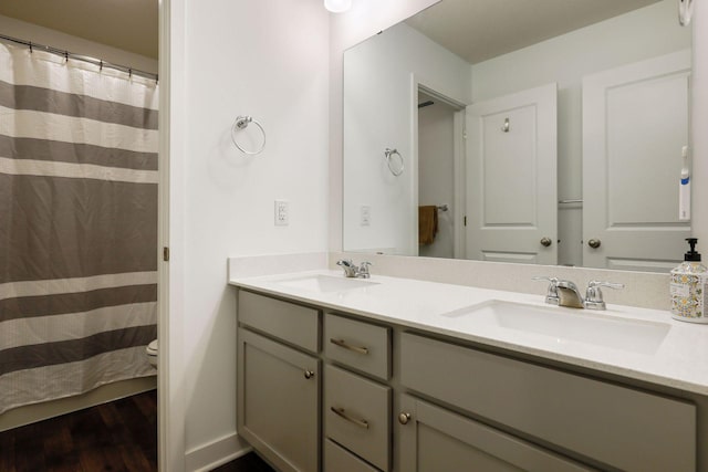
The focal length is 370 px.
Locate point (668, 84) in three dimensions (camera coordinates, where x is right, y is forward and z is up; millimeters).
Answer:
(868, 1007, 418)

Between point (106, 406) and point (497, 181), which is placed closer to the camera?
point (497, 181)

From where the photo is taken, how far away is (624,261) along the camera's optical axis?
108 centimetres

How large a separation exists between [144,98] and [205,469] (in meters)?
2.03

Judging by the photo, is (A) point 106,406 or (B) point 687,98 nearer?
(B) point 687,98

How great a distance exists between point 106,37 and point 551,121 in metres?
2.65

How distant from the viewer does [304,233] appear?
1.86 meters

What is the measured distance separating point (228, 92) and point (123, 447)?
1.69 metres

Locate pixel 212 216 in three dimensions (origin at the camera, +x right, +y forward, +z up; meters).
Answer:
(-0.59, 1.52, 0.08)

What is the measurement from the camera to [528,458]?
2.32 ft

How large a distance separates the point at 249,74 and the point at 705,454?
5.98 ft

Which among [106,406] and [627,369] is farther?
[106,406]

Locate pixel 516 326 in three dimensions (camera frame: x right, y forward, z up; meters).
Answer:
(0.48, 1.09, -0.27)

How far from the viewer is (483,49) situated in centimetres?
138

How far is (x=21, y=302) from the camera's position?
6.13ft

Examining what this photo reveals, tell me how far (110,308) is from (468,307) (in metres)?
2.06

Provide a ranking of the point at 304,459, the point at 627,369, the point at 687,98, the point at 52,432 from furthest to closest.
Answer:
1. the point at 52,432
2. the point at 304,459
3. the point at 687,98
4. the point at 627,369

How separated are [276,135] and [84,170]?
3.79 feet

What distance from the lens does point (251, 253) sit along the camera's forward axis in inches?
65.1

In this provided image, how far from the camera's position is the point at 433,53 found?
60.9 inches

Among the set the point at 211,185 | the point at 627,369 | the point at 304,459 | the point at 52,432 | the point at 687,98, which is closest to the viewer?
the point at 627,369

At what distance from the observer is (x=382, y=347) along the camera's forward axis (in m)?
0.97

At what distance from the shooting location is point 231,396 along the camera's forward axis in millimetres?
1593
